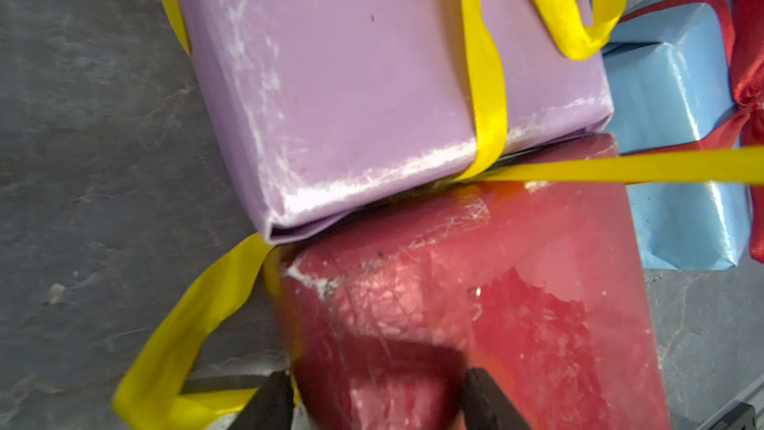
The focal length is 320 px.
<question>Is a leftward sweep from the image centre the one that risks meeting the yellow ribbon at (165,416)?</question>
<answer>Yes</answer>
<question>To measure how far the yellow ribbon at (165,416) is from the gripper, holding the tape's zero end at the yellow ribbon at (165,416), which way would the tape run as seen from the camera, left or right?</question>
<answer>Right</answer>
